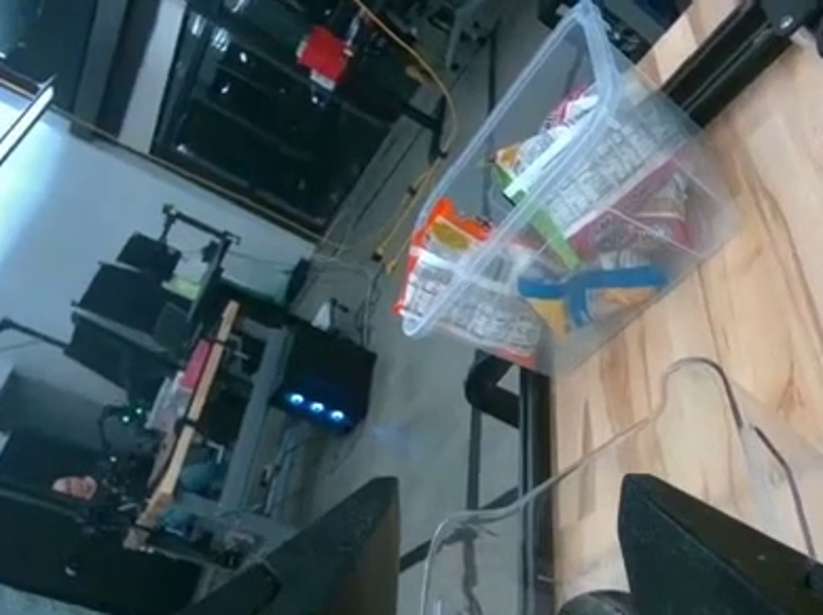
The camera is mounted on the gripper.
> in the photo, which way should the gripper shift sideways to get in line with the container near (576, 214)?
right
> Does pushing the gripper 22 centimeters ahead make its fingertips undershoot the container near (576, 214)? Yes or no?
Yes
